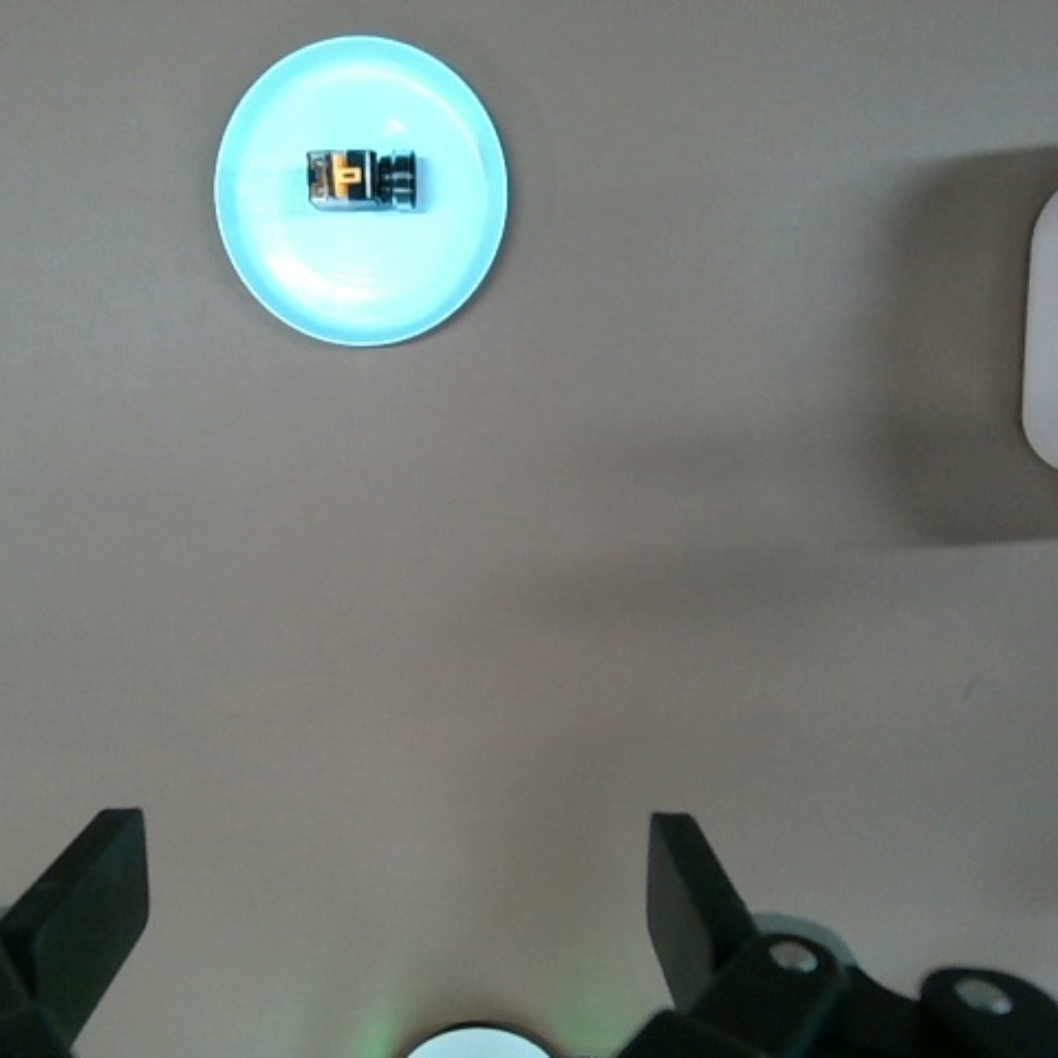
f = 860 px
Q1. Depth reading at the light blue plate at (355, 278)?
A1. About 56.1 centimeters.

